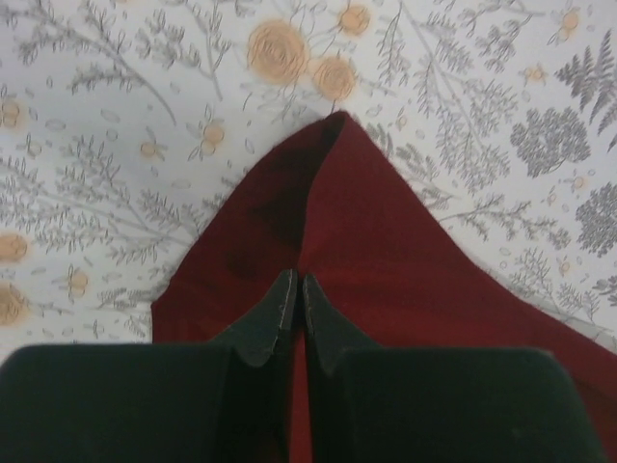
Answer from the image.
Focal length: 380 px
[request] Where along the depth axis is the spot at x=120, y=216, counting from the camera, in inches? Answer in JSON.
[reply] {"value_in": 9.6}
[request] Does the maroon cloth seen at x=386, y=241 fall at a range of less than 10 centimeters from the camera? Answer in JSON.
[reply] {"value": false}
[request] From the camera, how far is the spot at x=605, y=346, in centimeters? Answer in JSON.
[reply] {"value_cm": 34.8}
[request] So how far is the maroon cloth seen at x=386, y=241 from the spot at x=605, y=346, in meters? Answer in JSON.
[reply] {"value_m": 0.262}
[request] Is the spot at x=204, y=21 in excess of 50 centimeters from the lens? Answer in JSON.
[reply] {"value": false}
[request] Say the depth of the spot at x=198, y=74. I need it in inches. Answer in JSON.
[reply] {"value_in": 9.2}
